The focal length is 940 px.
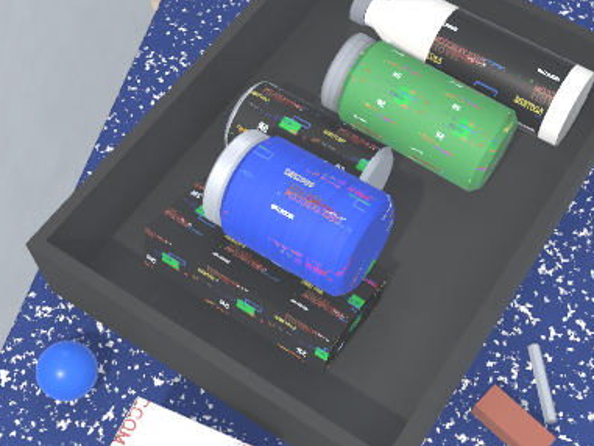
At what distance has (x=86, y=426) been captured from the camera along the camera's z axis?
26.60 inches

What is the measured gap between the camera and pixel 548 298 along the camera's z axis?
72.0cm

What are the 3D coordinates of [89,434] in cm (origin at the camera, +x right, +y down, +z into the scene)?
(-14.8, 15.1, 67.3)

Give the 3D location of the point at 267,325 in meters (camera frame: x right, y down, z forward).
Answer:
(-0.021, 0.073, 0.668)

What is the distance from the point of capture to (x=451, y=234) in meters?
0.747

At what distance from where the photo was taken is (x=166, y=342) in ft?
2.119

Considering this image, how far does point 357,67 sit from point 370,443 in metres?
0.275

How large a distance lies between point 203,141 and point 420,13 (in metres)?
0.207

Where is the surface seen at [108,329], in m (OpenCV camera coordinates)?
(-0.142, 0.081, 0.713)

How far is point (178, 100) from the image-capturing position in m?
0.733

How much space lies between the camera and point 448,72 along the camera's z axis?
737 mm

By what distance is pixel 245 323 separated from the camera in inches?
26.87

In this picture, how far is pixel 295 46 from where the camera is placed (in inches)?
33.29

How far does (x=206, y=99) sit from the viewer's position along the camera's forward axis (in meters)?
0.772
